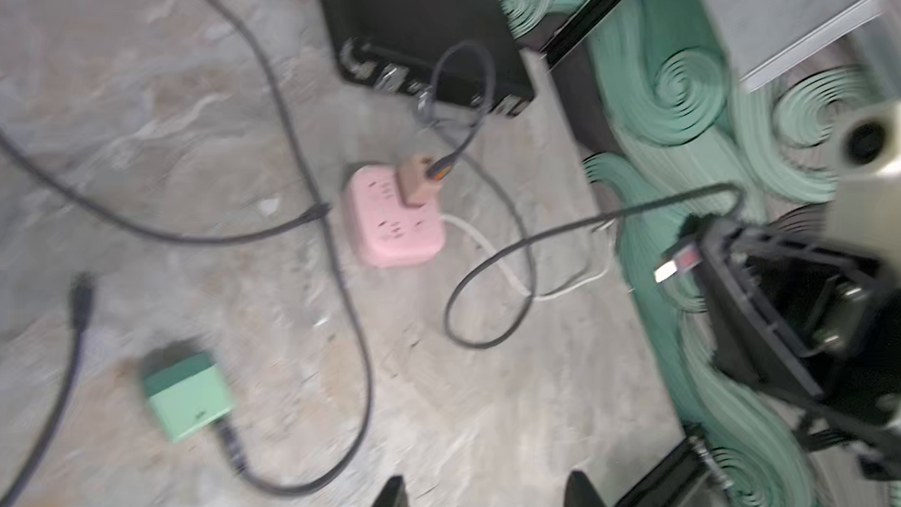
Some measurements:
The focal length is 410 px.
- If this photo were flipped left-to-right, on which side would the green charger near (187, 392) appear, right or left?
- Right
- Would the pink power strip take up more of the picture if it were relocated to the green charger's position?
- Yes
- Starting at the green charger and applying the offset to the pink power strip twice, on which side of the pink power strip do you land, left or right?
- Right
